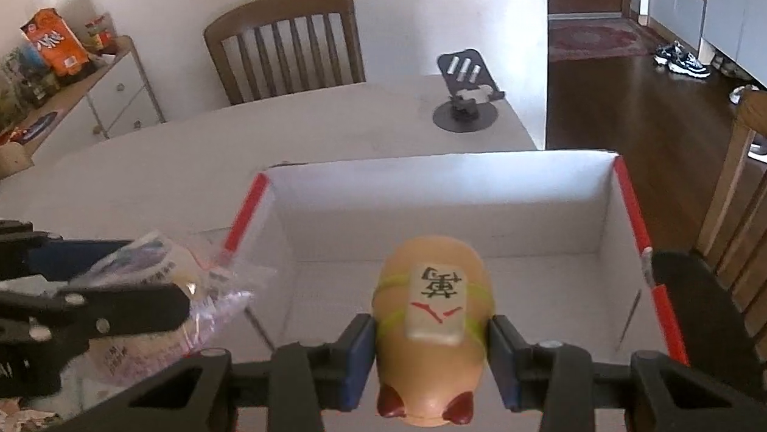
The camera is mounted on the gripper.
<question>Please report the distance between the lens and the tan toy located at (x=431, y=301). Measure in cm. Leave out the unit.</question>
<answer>13.1</answer>
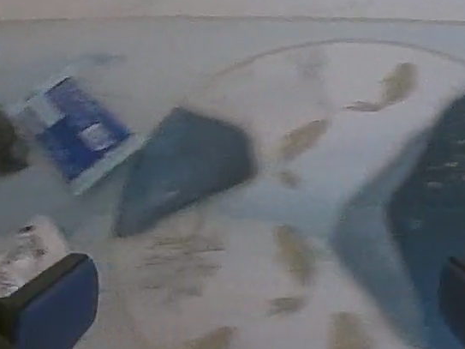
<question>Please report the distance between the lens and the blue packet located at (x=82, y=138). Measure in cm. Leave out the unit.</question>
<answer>35.8</answer>
